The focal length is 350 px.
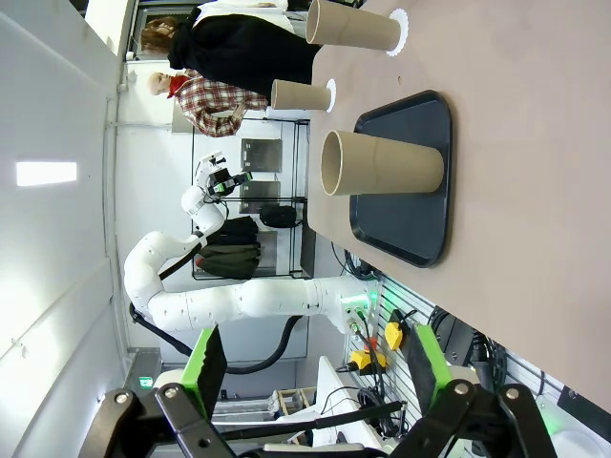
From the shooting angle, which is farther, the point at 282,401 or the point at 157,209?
the point at 157,209

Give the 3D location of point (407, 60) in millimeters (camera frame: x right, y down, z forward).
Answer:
(172, -304, 523)

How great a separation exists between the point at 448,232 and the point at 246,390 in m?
4.97

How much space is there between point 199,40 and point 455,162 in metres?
1.80

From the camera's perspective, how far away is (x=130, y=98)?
151.22 inches

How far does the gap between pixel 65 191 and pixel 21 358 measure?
1.60m

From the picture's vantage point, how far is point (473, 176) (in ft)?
1.31

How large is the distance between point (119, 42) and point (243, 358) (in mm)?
4456

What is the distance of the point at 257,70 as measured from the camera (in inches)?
67.66

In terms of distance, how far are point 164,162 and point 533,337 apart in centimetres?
440.4

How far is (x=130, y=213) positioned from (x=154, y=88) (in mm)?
2420

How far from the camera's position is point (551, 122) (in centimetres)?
26.9

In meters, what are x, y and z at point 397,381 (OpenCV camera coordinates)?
(0.241, 0.382, 0.844)

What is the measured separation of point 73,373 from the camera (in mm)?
2594

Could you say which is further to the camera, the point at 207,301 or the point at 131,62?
the point at 131,62

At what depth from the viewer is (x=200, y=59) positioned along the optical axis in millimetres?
1703

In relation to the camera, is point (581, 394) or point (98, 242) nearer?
point (581, 394)

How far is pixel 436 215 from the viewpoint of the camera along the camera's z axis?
1.559ft

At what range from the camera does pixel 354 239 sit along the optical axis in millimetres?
780

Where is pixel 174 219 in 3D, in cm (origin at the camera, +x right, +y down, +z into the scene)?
(-169.0, -22.6, 418.5)

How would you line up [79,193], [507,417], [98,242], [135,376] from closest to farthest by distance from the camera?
[507,417] → [79,193] → [98,242] → [135,376]

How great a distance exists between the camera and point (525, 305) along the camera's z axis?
313 millimetres

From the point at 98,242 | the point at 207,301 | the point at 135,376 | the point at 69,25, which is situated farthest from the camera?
the point at 135,376
